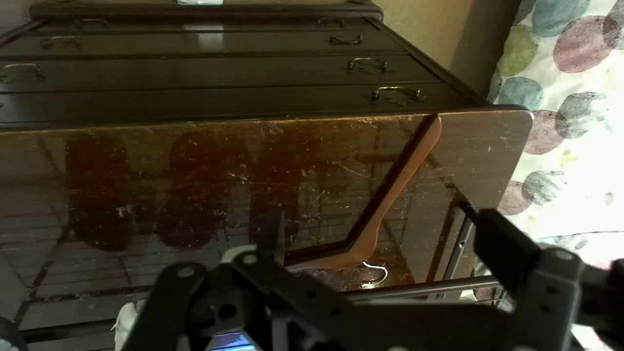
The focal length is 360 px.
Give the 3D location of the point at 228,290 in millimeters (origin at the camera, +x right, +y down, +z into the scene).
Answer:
(-27, 35, 111)

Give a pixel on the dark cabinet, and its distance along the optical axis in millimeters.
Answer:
[480, 146], 495 millimeters

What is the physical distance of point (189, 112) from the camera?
450 millimetres

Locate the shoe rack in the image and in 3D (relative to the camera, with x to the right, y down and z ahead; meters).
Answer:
(439, 287), at (0.154, 0.135, 0.442)

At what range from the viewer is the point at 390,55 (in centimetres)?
72.4

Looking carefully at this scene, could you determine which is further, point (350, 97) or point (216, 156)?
point (350, 97)

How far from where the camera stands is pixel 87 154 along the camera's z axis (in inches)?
16.33

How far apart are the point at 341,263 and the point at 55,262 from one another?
426mm

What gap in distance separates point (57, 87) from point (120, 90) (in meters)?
0.096

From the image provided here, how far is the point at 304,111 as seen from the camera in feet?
1.474

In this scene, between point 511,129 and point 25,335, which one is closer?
point 25,335

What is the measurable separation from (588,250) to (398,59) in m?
1.144

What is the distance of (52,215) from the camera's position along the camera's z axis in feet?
1.511

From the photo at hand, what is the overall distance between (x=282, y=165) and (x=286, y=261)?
0.192 m

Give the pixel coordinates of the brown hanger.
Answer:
(373,234)

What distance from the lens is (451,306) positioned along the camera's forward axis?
96 mm

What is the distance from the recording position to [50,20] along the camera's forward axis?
0.904 m

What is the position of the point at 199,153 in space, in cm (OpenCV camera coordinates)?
(-14.0, -3.0, 43.4)

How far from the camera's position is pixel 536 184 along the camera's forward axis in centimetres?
114.7

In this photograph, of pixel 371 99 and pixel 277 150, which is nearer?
pixel 277 150
